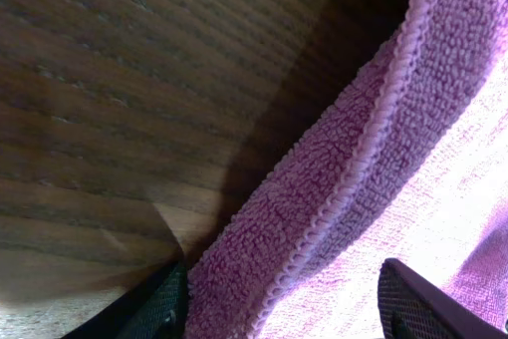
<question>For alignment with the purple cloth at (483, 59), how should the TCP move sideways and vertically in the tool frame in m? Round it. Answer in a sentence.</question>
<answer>The horizontal and vertical correction to target the purple cloth at (483, 59) is 0.05 m to the right and 0.06 m up.</answer>
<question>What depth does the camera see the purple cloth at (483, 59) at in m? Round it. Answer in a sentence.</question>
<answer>The image puts the purple cloth at (483, 59) at a depth of 0.07 m.</answer>
